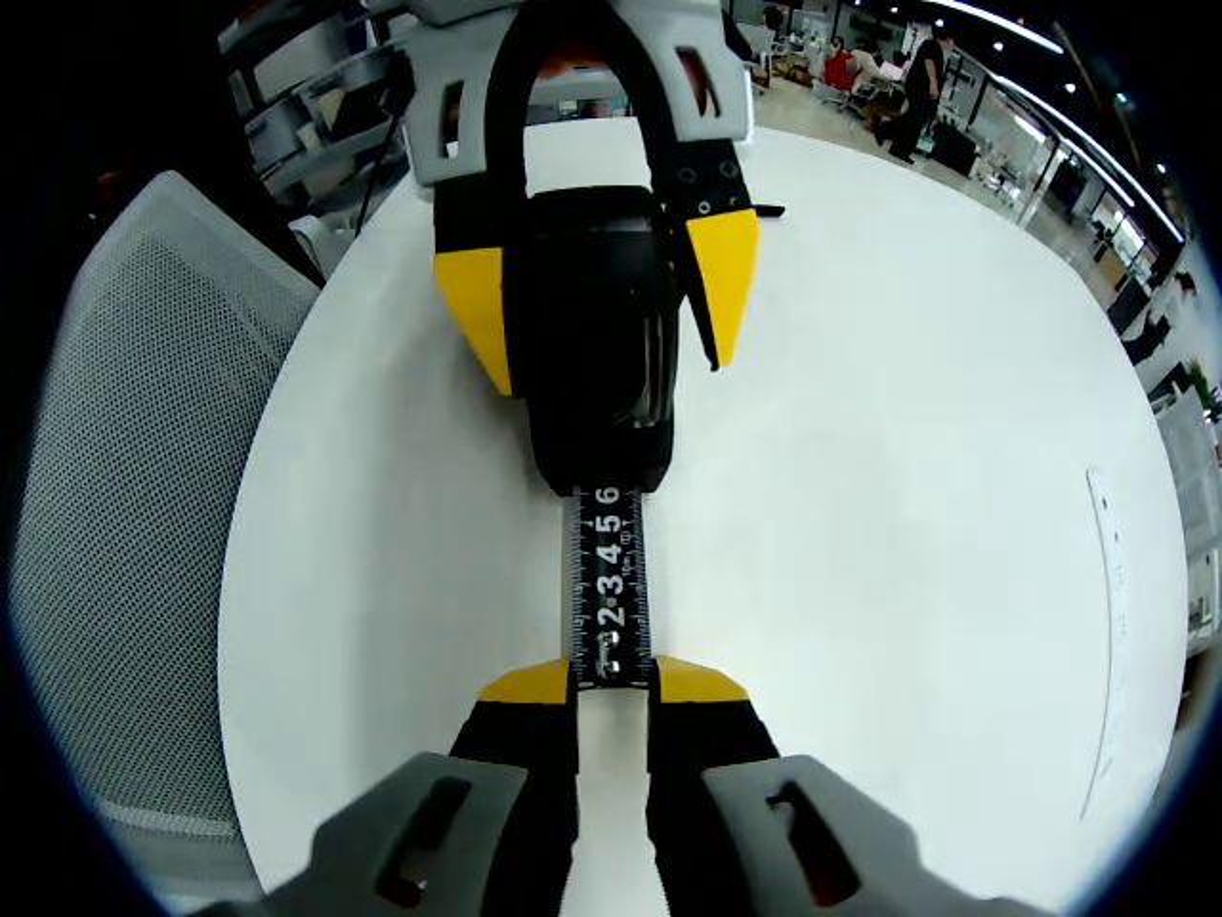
Determine whether the tape measure is narrower than 0.4 inches. Answer yes or no.
Answer: No.
How far off is the tape measure from whoever took this picture? Roughly is fine.
Answer: 4 inches.
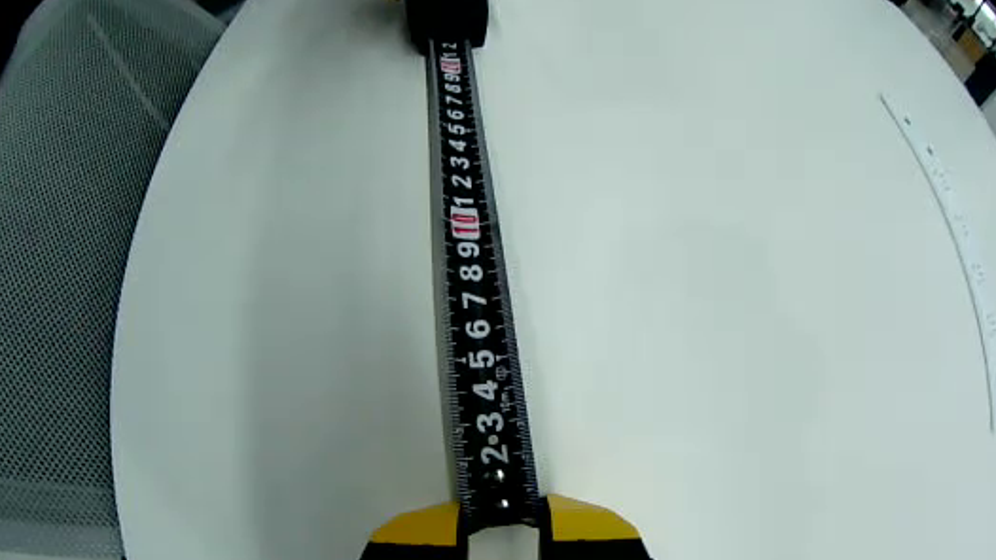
How far off is the tape measure at (487, 428) from whoever took this picture? Roughly is fine.
Answer: 5 inches.
